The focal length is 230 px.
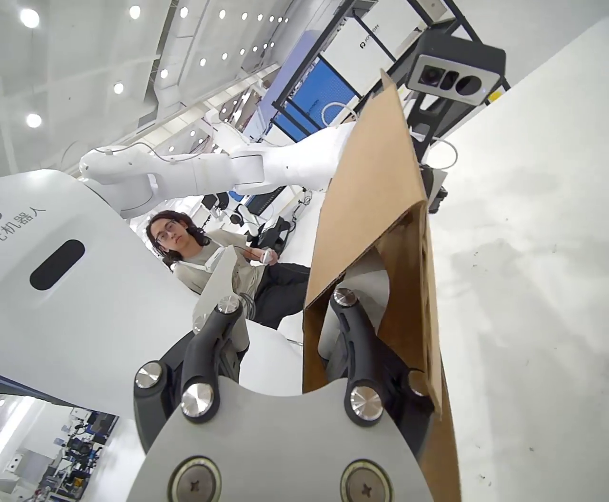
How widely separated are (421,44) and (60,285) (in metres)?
0.424

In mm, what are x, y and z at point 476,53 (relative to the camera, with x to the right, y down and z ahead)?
(136, -139, 152)

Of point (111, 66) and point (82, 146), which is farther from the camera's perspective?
point (82, 146)

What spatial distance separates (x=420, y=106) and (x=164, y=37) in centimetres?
524.7

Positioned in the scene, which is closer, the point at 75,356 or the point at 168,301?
the point at 75,356

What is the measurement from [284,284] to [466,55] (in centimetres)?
97.3

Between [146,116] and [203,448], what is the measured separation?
563.9 centimetres

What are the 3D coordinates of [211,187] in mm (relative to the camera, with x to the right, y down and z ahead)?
(-175, -114, 485)

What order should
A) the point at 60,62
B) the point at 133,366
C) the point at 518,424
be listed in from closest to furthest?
1. the point at 518,424
2. the point at 133,366
3. the point at 60,62

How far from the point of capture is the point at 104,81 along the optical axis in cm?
327.9

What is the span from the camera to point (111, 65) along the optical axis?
3.185 m

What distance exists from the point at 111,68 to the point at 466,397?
5030mm

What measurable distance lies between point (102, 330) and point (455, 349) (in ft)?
1.464

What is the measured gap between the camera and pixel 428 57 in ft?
0.526

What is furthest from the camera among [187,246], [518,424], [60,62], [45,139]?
[45,139]

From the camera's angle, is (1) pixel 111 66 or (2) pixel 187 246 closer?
(2) pixel 187 246

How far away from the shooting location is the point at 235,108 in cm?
505.7

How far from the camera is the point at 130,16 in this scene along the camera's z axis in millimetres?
2929

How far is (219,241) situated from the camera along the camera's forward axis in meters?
1.082

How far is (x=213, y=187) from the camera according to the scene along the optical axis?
48.9 centimetres

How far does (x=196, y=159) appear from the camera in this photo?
459mm

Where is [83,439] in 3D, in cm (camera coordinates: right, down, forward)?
(-321.5, 307.2, 312.6)

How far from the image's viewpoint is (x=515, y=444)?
7.29 inches
